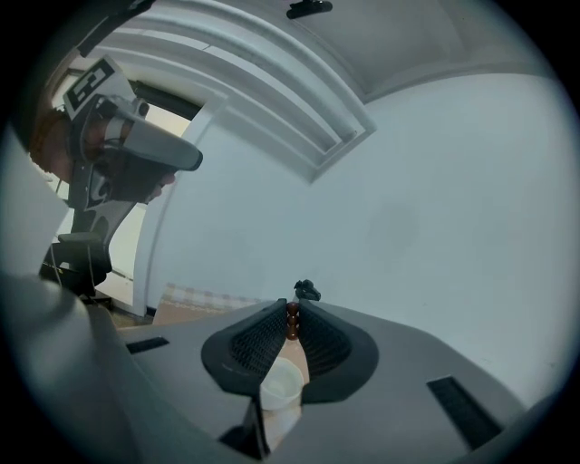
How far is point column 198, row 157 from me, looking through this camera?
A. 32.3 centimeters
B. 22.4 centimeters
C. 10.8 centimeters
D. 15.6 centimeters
C
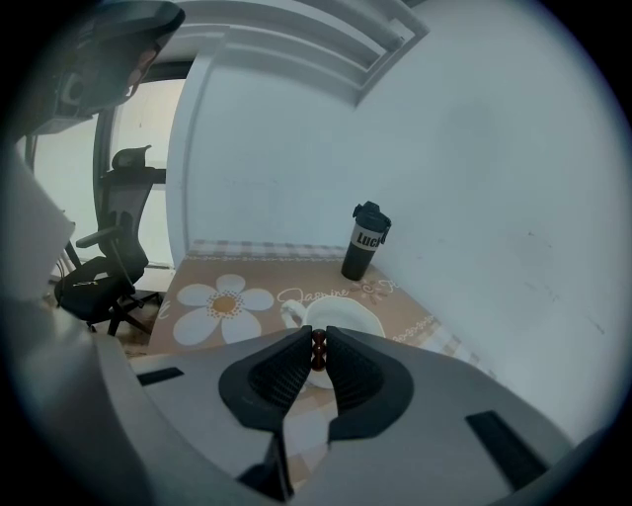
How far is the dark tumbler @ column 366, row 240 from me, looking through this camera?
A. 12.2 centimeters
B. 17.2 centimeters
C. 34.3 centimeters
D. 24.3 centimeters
C
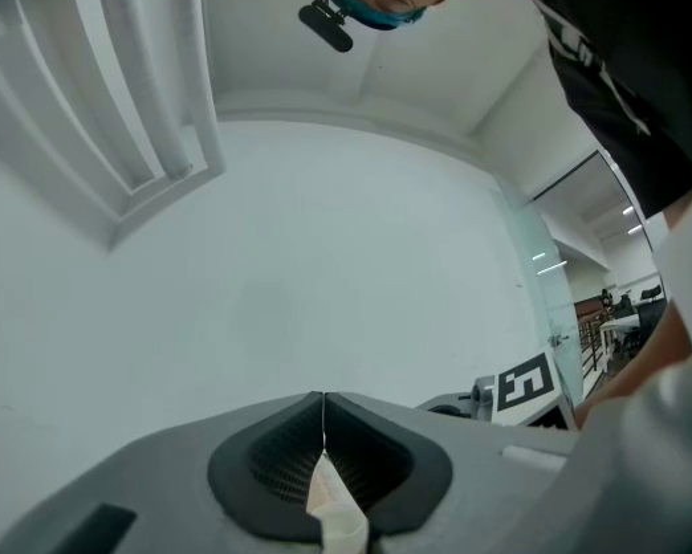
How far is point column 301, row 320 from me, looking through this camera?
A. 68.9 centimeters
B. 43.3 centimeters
A
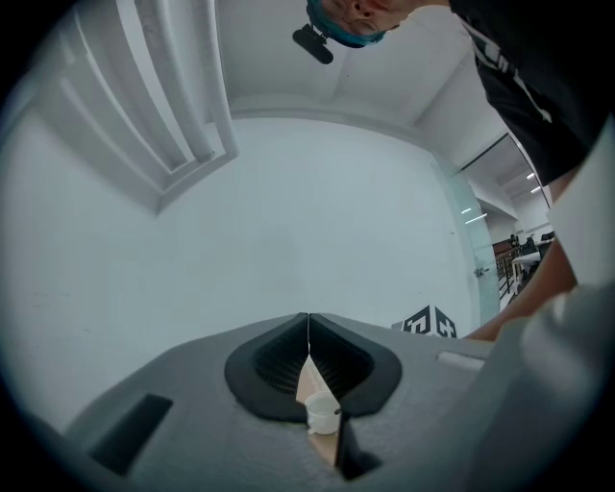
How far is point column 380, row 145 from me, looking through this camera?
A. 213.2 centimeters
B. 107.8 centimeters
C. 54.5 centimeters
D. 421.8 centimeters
B
